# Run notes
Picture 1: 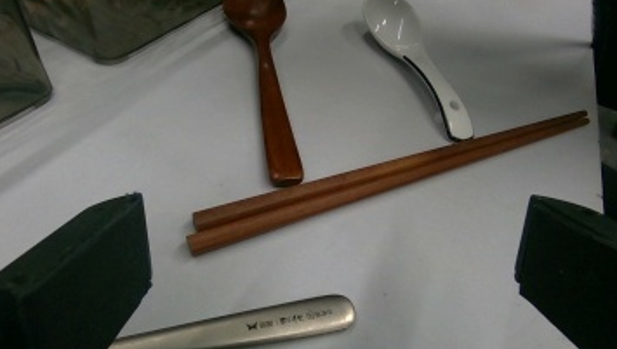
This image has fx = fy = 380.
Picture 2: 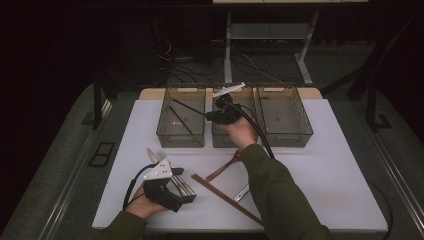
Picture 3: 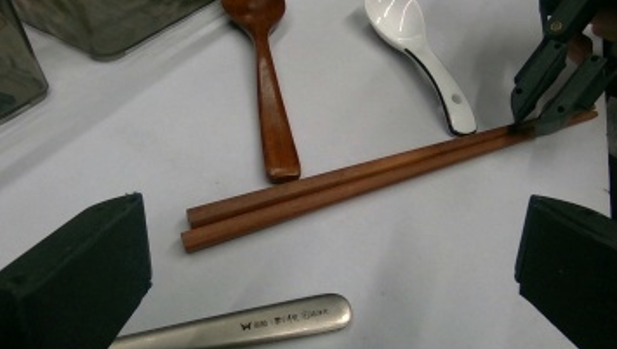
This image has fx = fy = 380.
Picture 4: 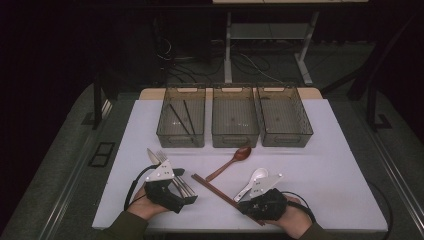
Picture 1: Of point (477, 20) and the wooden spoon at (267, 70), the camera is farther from point (477, 20).
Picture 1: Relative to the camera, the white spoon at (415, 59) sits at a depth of 9.5 inches.
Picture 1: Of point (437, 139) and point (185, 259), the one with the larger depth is point (437, 139).
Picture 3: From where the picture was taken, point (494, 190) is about 7.3 inches away.
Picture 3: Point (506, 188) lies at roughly 7.3 inches from the camera.
